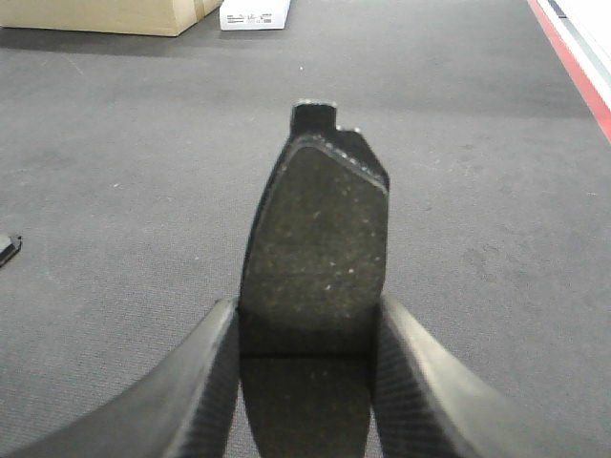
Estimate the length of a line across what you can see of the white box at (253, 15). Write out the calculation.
Actual span ≈ 14.4 cm
Endpoints: (220, 15), (286, 15)
Apparent span = 286 − 220 = 66 px
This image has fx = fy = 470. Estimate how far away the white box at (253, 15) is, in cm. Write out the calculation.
Depth = focal length × actual span / apparent span = 470 × 14.4 / 66 = 102.5 cm
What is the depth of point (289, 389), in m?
0.12
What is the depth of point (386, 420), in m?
0.11
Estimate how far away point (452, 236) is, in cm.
48.7
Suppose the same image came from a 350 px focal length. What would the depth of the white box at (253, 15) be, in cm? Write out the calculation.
Depth = focal length × actual span / apparent span = 350 × 14.4 / 66 = 76.4 cm
